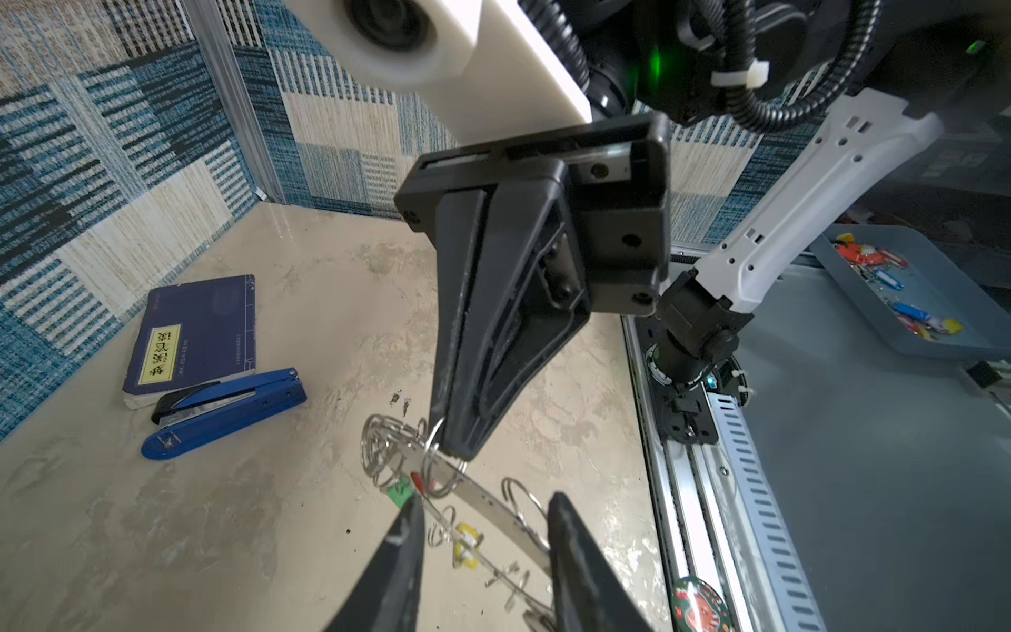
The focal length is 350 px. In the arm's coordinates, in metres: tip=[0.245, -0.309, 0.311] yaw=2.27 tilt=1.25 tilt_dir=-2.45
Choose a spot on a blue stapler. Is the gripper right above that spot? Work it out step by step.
Blue stapler: pixel (198, 413)
Going straight down, the gripper lands at: (473, 630)
Error right in the picture ≈ -0.308 m
Error up in the picture ≈ 0.169 m
Picture right, in the arm's axes = (cos(yaw), sin(yaw)) = (cos(2.27), sin(2.27)) = (-0.644, 0.765)
Picture up, in the arm's axes = (-sin(yaw), cos(yaw)) = (-0.765, -0.644)
Move = error right × picture right + error up × picture up = -0.308 × (-0.644, 0.765) + 0.169 × (-0.765, -0.644) = (0.069, -0.344) m
Goal = tip + move = (0.245, -0.309) + (0.069, -0.344) = (0.314, -0.653) m
Distance to move = √(0.069² + (-0.344)²) = 0.351 m
Lined up (within 0.02 m)? 0.351 ≥ 0.02, so no
